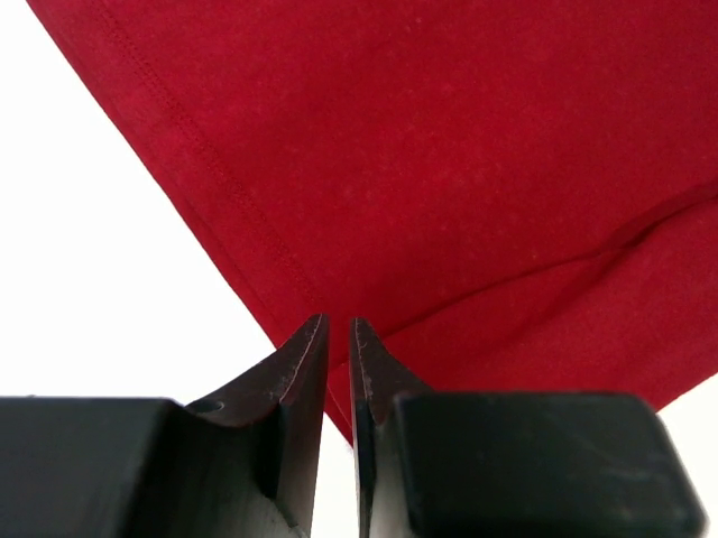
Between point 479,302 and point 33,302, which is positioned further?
point 33,302

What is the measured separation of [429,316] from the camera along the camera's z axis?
20.8cm

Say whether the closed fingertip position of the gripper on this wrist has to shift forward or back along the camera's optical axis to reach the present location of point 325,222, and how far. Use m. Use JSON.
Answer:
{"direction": "forward", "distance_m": 0.058}

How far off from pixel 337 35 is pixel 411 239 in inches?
3.91

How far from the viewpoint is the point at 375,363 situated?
99 millimetres

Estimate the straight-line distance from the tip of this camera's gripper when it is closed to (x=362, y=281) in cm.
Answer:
6.2

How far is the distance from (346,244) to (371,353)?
0.350 ft

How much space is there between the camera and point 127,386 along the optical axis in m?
0.227

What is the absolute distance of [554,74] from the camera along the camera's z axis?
0.641ft

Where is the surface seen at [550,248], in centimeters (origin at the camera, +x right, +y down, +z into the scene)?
(9.0, -1.3, 20.2)

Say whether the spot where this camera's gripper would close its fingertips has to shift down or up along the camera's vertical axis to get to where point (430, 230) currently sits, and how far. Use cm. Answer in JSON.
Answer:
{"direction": "up", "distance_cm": 3.8}

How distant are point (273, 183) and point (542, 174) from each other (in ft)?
0.408

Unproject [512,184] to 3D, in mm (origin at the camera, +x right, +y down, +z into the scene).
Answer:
(72, -42, 200)

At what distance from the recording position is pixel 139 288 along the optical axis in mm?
221

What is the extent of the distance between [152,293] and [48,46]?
0.130m

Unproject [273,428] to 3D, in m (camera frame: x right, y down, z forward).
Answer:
(-0.011, 0.021, 0.061)

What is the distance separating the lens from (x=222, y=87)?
0.673 ft

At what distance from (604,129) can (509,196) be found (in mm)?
51

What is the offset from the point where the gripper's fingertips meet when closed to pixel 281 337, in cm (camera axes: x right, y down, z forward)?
(-3.1, 1.3, 6.6)

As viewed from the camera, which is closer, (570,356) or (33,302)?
(570,356)

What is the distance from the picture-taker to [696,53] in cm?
19.0

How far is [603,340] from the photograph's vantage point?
201mm

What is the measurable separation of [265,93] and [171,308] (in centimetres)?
11.5

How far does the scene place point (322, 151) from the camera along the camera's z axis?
0.204 m
